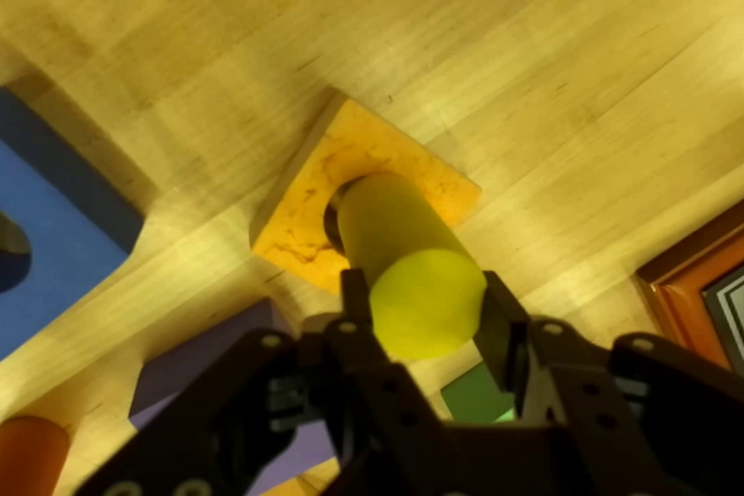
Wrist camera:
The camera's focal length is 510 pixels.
- Which side of the purple block located at column 171, row 370, right or left in the camera view, faces away from the yellow cylindrical block located at column 426, row 280?
- left
- Right or left: which direction should I push the purple block located at column 171, row 370 to widen its gap from the photo's centre line?
- left
- Would the yellow cylindrical block located at column 426, row 280 need a longer hook than the purple block located at column 171, row 370 to pull it in to the camera?
- no
- If a sonar at the camera pinged, whose echo would come back last, the purple block located at column 171, row 370 or the yellow cylindrical block located at column 426, row 280?
- the purple block
